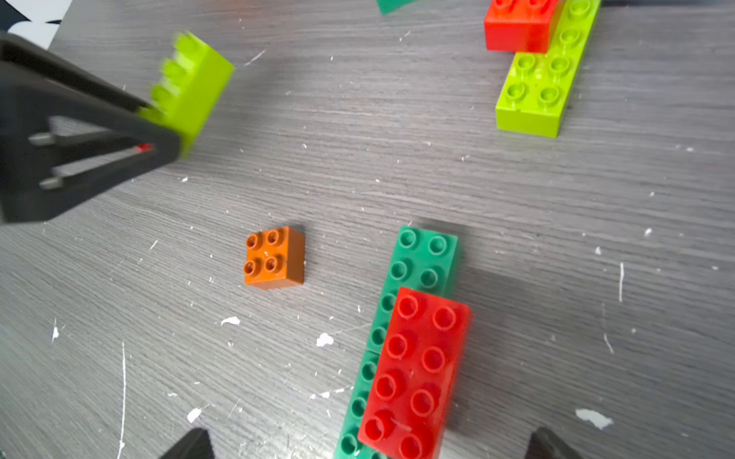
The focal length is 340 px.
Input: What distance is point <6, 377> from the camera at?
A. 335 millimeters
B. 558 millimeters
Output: A
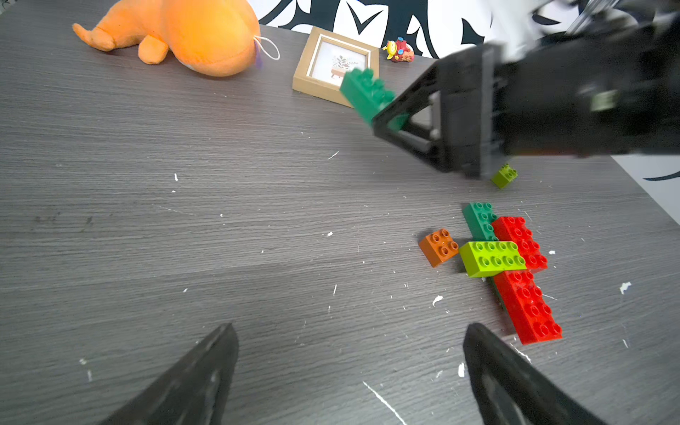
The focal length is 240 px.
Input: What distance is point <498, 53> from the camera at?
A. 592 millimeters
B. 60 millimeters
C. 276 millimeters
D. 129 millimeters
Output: D
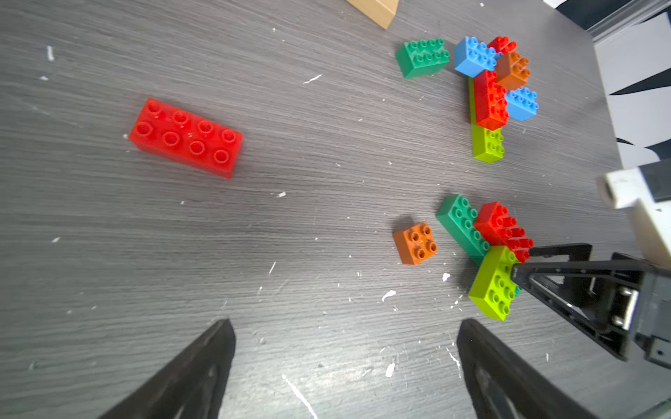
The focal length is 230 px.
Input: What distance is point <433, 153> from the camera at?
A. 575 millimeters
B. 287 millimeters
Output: B
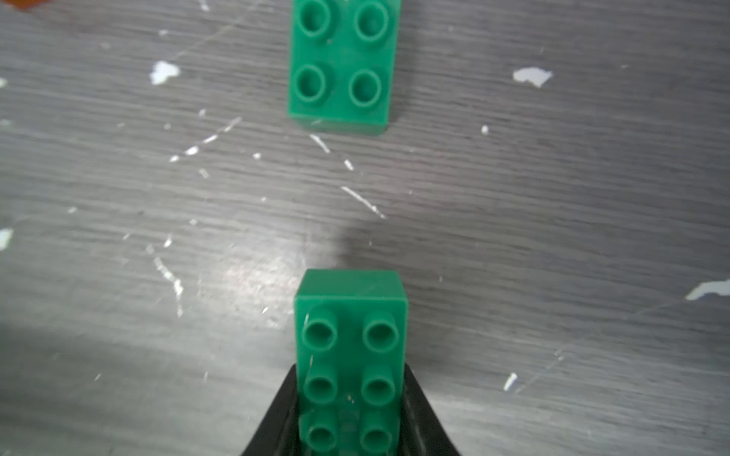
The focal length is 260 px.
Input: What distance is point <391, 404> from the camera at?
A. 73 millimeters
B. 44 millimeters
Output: A
